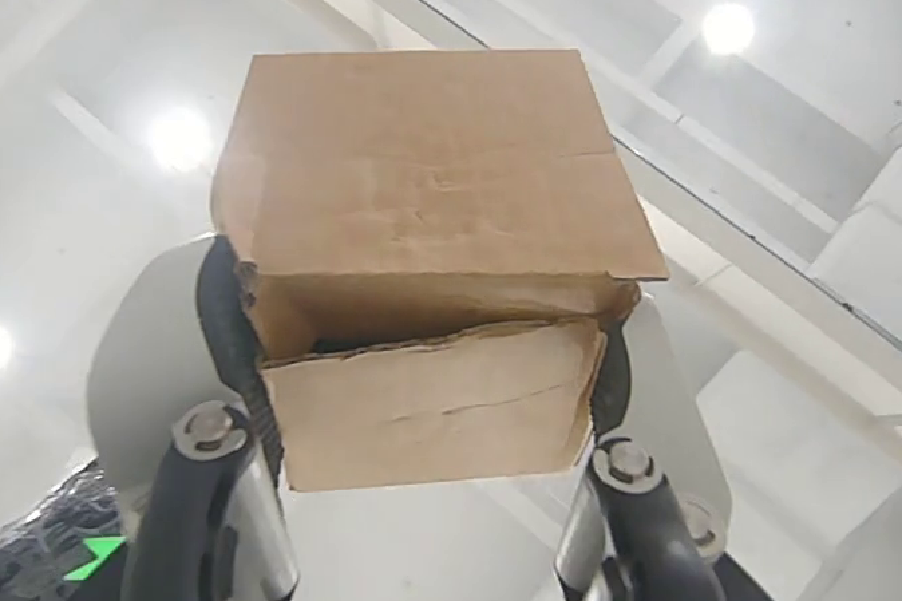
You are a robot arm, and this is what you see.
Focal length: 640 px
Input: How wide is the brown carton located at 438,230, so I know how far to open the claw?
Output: 7.2 centimetres
